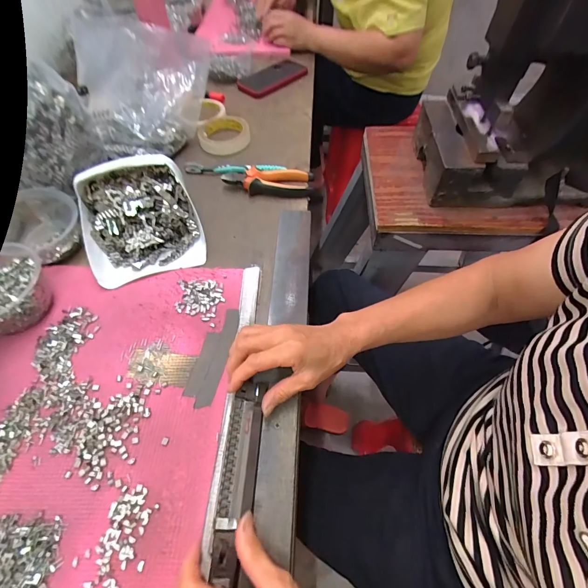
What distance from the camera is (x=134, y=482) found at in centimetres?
31.4

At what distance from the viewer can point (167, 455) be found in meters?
0.33

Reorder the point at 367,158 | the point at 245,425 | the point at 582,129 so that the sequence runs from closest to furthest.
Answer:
the point at 245,425, the point at 582,129, the point at 367,158

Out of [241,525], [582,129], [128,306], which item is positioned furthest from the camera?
[582,129]

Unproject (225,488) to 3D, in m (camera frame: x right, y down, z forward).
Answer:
(-0.063, 0.179, 0.302)

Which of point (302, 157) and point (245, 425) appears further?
point (302, 157)

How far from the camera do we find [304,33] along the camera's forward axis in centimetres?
81.9

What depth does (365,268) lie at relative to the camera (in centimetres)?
64.0

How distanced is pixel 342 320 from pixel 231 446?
177 mm

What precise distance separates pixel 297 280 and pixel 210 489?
0.850ft

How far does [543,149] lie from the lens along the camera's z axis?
20.12 inches

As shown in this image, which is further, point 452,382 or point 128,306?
point 452,382

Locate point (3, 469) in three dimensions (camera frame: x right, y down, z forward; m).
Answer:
(-0.287, 0.173, 0.323)

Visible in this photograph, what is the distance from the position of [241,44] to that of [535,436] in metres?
1.02

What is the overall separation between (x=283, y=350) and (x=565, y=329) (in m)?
0.24

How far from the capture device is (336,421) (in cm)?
101.5

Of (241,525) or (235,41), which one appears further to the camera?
(235,41)

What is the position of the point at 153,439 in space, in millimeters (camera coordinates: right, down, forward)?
(-144, 149, 335)

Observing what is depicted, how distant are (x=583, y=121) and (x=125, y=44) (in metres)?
0.73

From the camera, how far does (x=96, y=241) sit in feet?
1.52

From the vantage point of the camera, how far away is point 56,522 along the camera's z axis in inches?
11.70

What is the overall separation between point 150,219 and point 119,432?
280 millimetres

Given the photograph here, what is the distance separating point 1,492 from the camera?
12.34 inches
